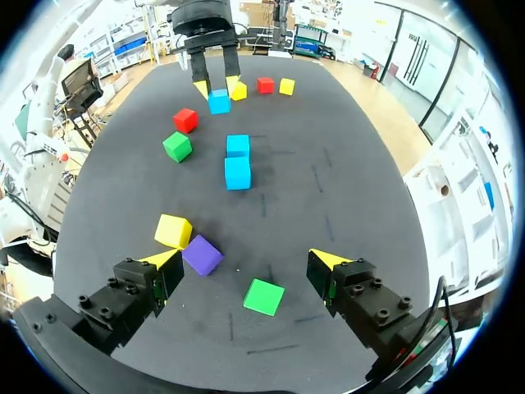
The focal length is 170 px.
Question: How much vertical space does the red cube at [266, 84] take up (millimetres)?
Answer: 29 millimetres

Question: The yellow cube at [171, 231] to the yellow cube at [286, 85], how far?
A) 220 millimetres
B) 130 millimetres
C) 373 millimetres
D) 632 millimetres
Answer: C

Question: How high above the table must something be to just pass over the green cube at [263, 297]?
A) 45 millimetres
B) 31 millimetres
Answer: B

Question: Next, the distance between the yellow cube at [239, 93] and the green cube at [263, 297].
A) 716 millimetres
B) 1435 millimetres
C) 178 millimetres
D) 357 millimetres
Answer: D

